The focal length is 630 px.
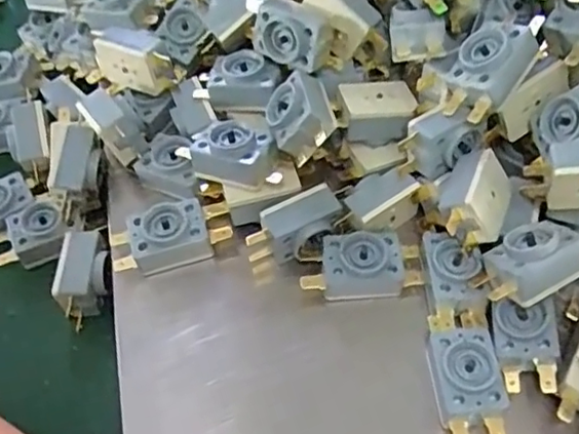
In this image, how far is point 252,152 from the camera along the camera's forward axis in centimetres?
29.9

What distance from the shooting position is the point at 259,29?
0.33 m

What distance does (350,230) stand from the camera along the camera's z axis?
0.30 metres

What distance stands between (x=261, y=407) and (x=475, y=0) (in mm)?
227

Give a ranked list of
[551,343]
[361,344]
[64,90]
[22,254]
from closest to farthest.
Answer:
[551,343] < [361,344] < [22,254] < [64,90]

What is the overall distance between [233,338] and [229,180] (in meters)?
0.08

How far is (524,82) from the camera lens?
290 mm

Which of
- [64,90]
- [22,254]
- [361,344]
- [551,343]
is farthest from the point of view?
[64,90]

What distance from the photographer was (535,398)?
10.98 inches

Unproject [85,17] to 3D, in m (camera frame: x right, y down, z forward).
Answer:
(-0.121, -0.119, 0.382)

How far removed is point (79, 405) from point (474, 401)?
0.18 m

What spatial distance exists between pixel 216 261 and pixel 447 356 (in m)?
0.12

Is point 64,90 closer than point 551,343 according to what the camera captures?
No

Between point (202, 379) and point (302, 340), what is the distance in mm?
48

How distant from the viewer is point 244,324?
299 millimetres

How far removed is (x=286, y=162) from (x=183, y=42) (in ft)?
0.34

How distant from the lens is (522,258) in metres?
0.26

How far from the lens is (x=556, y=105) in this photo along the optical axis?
0.925ft

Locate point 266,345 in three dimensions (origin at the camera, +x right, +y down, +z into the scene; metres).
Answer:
(-0.010, 0.059, 0.293)

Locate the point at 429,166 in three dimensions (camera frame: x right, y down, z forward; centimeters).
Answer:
(6.7, -2.4, 30.0)

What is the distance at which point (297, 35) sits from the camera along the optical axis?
31.5cm

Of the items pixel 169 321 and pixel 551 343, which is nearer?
pixel 551 343

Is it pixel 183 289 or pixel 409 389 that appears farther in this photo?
pixel 183 289
